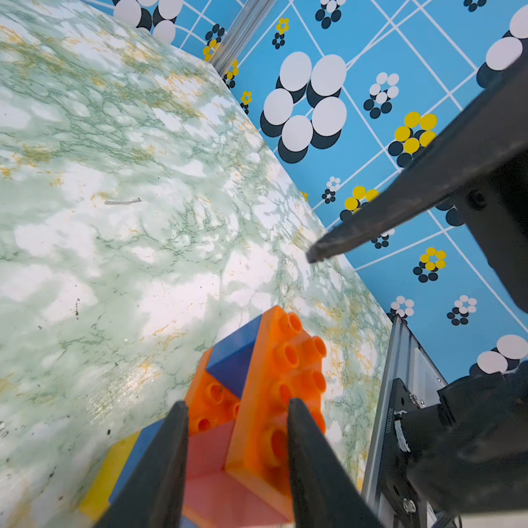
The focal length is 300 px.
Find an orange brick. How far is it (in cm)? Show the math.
Location: (286, 365)
Edge pixels: (262, 499), (304, 330)
Size in the image = √((304 - 262)² + (499 - 330)²) = 174 px
True size ≈ 5.8 cm
Distance = focal length × true size / size in the image = 300 × 5.8 / 174 = 10.0 cm
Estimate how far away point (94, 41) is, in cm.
41.8
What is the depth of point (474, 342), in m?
0.595
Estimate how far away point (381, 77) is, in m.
0.617
